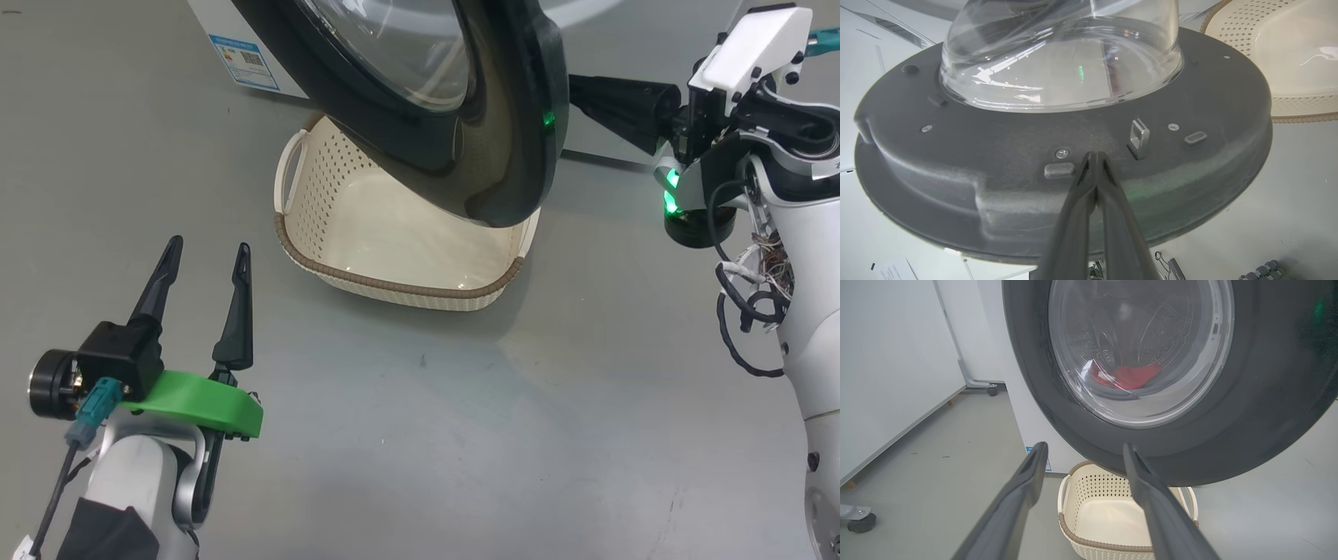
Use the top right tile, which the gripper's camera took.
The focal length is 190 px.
- Judging from the image, how far is the spot at [1298, 103] from the spot at [1300, 118], in cm? Answer in a sentence.
- The segment joining the spot at [1298, 103] and the spot at [1300, 118] has a length of 3.3 cm.
- Depth estimate for the spot at [1298, 103], please. Use cm. Answer in a sentence.
- Relative to the camera, the spot at [1298, 103] sits at a depth of 32.2 cm.
- Is the separation between the spot at [1300, 118] and the camera under 10 cm? Answer yes or no.
- No.
